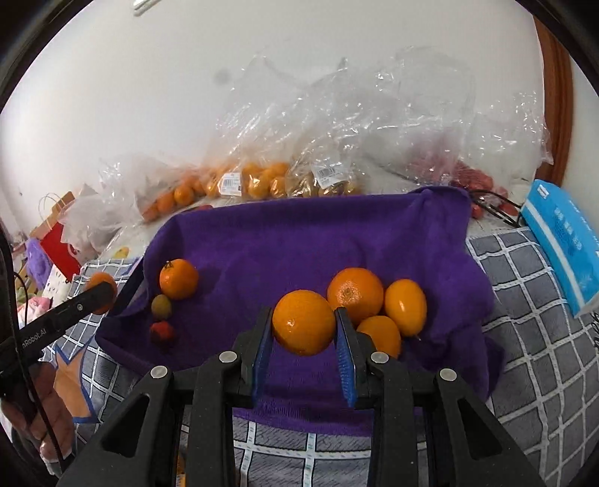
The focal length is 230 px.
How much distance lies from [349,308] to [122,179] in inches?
14.57

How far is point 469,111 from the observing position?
0.156 meters

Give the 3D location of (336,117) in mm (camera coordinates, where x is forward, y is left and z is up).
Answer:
(261, -43, 180)

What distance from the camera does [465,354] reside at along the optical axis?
4.30 inches

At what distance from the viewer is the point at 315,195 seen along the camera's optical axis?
291 millimetres

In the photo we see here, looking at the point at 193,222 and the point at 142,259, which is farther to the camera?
the point at 193,222

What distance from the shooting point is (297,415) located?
10.2cm

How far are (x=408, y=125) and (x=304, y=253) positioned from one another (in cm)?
18.4

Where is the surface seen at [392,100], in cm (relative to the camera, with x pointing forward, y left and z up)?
(20.3, -10.0, 17.4)

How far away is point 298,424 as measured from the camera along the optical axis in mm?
110

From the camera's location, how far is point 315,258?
0.224 metres

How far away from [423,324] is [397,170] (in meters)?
0.201

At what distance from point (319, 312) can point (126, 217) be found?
0.427 m

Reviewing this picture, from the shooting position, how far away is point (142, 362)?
0.435 feet

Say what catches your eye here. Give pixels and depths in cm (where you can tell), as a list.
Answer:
- purple towel (299, 247): 24.0 cm
- small red fruit (163, 332): 16.9 cm
- blue tissue pack (562, 240)
- tangerine (178, 280): 19.8 cm
- yellow-orange fruit (407, 306): 14.1 cm
- small greenish fruit (161, 306): 19.1 cm

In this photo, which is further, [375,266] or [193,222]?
[193,222]

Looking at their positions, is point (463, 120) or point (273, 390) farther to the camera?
point (463, 120)

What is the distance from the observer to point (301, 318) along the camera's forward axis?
100 mm
